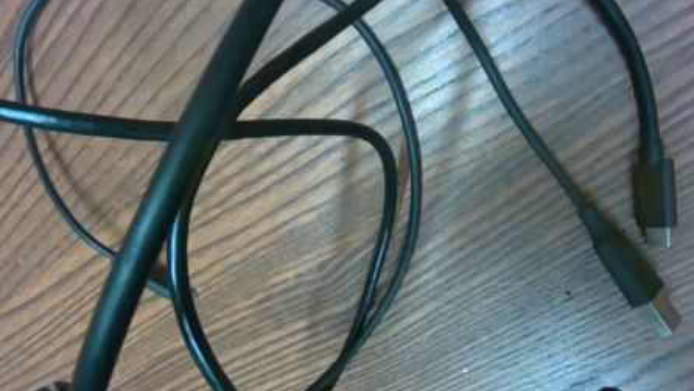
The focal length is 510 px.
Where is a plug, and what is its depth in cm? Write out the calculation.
Pixel: (634, 274)
Edges: (589, 208), (672, 332)
Size in the image = sqrt((672 - 589)^2 + (332 - 208)^2) = 149 px
Actual size ≈ 5.5 cm
Depth = focal length * actual size / size in the image = 510 * 5.5 / 149 = 18.8 cm
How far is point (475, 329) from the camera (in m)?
0.205
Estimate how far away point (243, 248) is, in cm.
22.9
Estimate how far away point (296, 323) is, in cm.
23.0
